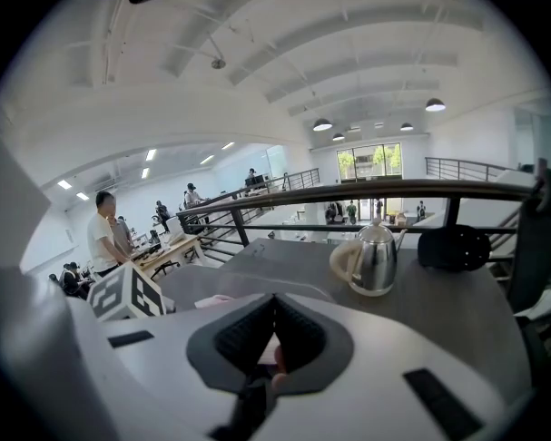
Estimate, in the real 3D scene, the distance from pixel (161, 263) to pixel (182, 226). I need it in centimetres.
Straight line: 99.0 centimetres.
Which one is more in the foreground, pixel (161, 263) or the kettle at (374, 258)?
The kettle at (374, 258) sits closer.
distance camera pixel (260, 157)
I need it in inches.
Close to 208.7 inches.
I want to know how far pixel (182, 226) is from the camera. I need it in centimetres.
I'd estimate 189.0 centimetres.
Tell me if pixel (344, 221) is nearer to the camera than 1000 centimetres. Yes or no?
Yes.
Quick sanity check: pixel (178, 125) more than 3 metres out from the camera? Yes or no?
No.
